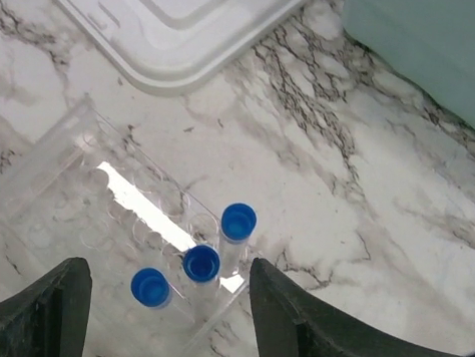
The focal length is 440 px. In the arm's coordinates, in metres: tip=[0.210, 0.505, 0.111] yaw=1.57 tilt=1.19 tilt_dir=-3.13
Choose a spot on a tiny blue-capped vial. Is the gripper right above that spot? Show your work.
Tiny blue-capped vial: at (150, 285)
Going straight down, the gripper lands at: (182, 301)
Error right in the image ≈ -0.007 m
Error up in the image ≈ -0.005 m (as if seen from straight overhead; perspective puts the point's pixel above the landing spot)
Image right, in the arm's axes = (cos(yaw), sin(yaw)) = (cos(1.57), sin(1.57)) = (0.001, 1.000)
Image up, in the arm's axes = (-sin(yaw), cos(yaw)) = (-1.000, 0.001)
Move = error right × image right + error up × image up = -0.007 × (0.001, 1.000) + (-0.005) × (-1.000, 0.001) = (0.005, -0.007) m
New position = tip + move = (0.210, 0.505) + (0.005, -0.007) = (0.215, 0.498) m
Distance to move = √(0.005² + (-0.007)²) = 0.009 m
Lined up (within 0.02 m)? 0.009 < 0.02, so yes
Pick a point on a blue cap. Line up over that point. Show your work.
Blue cap: at (200, 258)
Going straight down, the gripper lands at: (182, 301)
Error right in the image ≈ 0.011 m
Error up in the image ≈ 0.005 m
Image right, in the arm's axes = (cos(yaw), sin(yaw)) = (cos(1.57), sin(1.57)) = (0.001, 1.000)
Image up, in the arm's axes = (-sin(yaw), cos(yaw)) = (-1.000, 0.001)
Move = error right × image right + error up × image up = 0.011 × (0.001, 1.000) + 0.005 × (-1.000, 0.001) = (-0.005, 0.011) m
New position = tip + move = (0.210, 0.505) + (-0.005, 0.011) = (0.205, 0.516) m
Distance to move = √((-0.005)² + 0.011²) = 0.012 m
Already lined up (within 0.02 m)? 0.012 < 0.02, so yes
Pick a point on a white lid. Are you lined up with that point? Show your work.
White lid: at (170, 22)
Going straight down, the gripper lands at: (182, 301)
Error right in the image ≈ -0.005 m
Error up in the image ≈ 0.167 m
Image right, in the arm's axes = (cos(yaw), sin(yaw)) = (cos(1.57), sin(1.57)) = (0.001, 1.000)
Image up, in the arm's axes = (-sin(yaw), cos(yaw)) = (-1.000, 0.001)
Move = error right × image right + error up × image up = -0.005 × (0.001, 1.000) + 0.167 × (-1.000, 0.001) = (-0.167, -0.005) m
New position = tip + move = (0.210, 0.505) + (-0.167, -0.005) = (0.043, 0.500) m
Distance to move = √((-0.167)² + (-0.005)²) = 0.167 m
Lined up (within 0.02 m)? 0.167 ≥ 0.02, so no
